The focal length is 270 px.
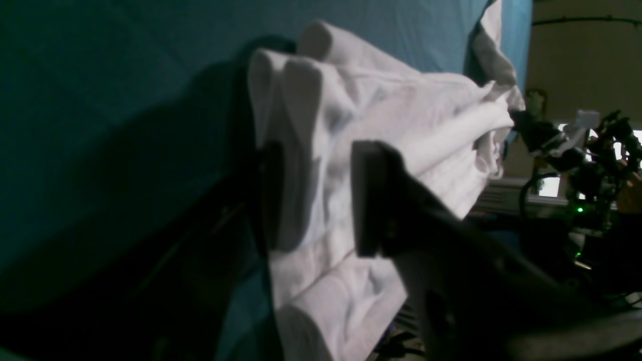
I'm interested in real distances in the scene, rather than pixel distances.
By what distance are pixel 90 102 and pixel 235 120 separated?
0.047 m

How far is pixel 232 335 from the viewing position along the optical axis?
0.402ft

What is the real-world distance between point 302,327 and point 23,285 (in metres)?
0.101

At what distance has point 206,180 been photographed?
0.351 feet

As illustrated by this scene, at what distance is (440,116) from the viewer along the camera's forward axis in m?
0.262

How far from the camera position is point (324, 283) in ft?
0.482

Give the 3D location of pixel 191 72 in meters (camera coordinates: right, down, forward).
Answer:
(-0.048, -0.040, 0.097)

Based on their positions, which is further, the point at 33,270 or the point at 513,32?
the point at 513,32

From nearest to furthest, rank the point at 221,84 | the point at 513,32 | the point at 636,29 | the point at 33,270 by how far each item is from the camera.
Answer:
the point at 33,270
the point at 221,84
the point at 513,32
the point at 636,29

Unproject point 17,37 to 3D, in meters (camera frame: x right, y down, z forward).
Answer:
(-0.075, -0.036, 0.064)

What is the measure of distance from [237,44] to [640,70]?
8.673ft

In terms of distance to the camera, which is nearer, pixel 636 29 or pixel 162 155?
pixel 162 155

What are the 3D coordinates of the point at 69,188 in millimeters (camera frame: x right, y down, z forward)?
(-73, 2, 76)

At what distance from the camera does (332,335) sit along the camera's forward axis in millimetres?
134

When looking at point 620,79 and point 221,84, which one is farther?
point 620,79

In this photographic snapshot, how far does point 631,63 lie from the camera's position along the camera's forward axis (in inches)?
66.54

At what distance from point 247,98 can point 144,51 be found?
0.039m

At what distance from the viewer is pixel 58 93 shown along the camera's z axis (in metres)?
0.072

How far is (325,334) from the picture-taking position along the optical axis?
0.128 meters

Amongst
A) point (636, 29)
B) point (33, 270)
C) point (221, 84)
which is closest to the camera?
point (33, 270)

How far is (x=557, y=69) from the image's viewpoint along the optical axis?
1.871m

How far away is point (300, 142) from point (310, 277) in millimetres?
83
